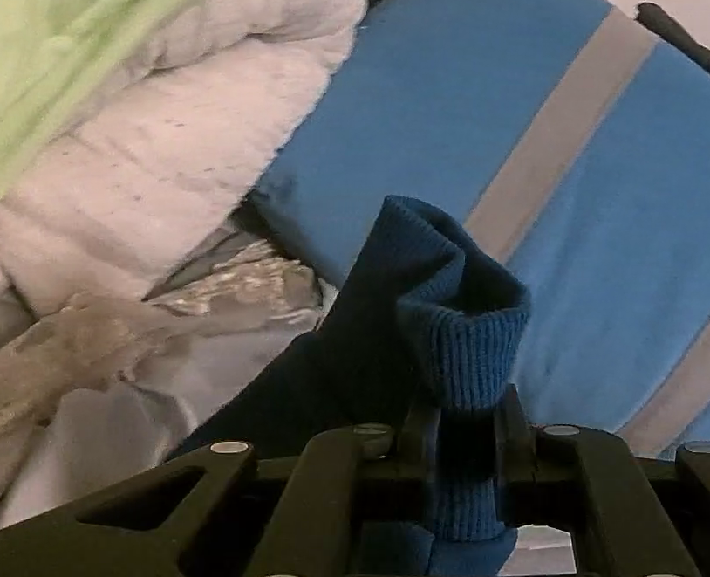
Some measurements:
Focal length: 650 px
If I'm looking through this camera, how far away is point x=84, y=543?
A: 15 cm B: 7 cm
Answer: B
If I'm looking through this camera, how far away is point x=194, y=64?
A: 10 cm B: 19 cm C: 36 cm D: 5 cm
Answer: C
If I'm looking through this camera, how far away is point x=336, y=476?
A: 26 cm B: 9 cm C: 15 cm
Answer: B
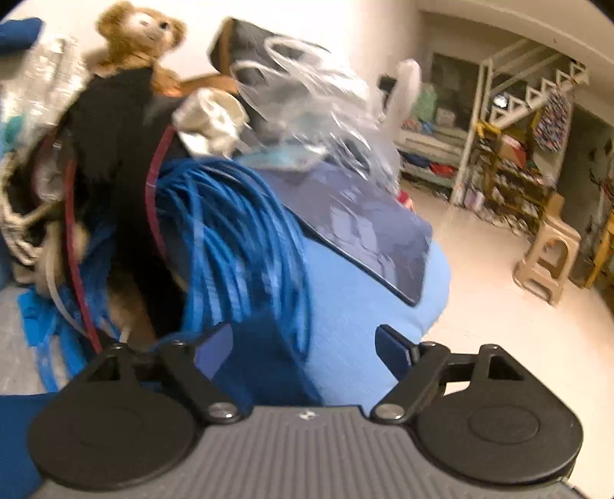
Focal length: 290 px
If I'm looking through this camera, how far away is point x=295, y=399?
A: 17 cm B: 32 cm C: 59 cm
Answer: A
If I'm looking through this camera, how far away is point x=470, y=169?
A: 139 cm B: 471 cm C: 256 cm
Answer: C
If I'm looking through this camera, how far away is point x=334, y=112?
A: 49 cm B: 32 cm C: 14 cm D: 21 cm
Answer: A
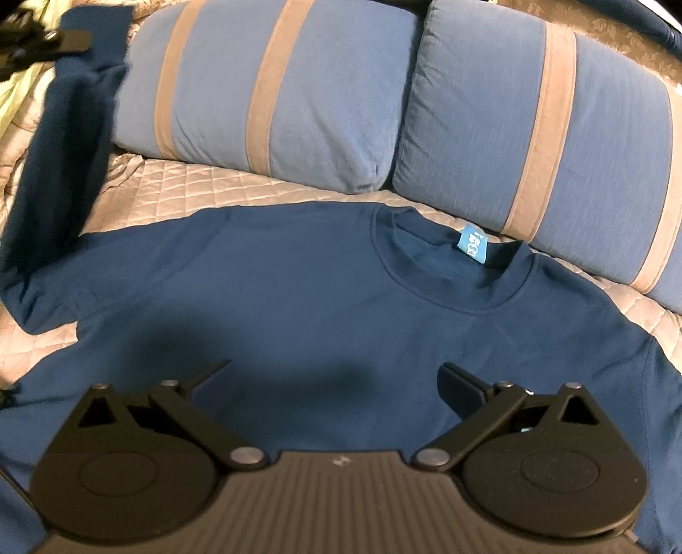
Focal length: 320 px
If I'm looking through this camera, how far away is point x=207, y=342?
A: 22 cm B: 38 cm
Answer: A
If I'm looking through this camera, how far away is point x=292, y=76?
A: 35 cm B: 19 cm
Answer: A
If I'm looking through this camera, how far away is point x=505, y=180?
A: 33 cm B: 15 cm C: 70 cm D: 7 cm
Answer: A
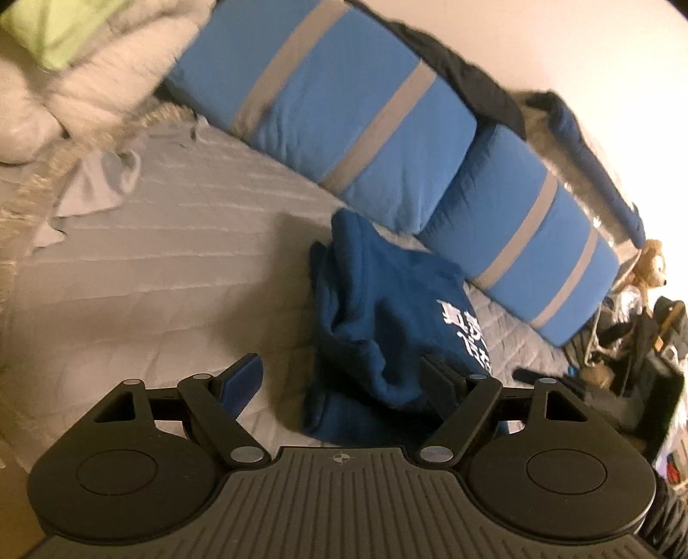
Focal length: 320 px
If I'm looking through this camera, how far away is point x=573, y=277?
A: 31 cm B: 63 cm C: 253 cm D: 126 cm
Answer: B
If I'm looking through this camera, how far away is point x=389, y=69?
A: 44 cm B: 66 cm C: 20 cm D: 30 cm
Answer: A
If I'm looking through this camera, how far away is point x=243, y=338?
A: 6 cm B: 55 cm C: 13 cm D: 27 cm
Answer: D
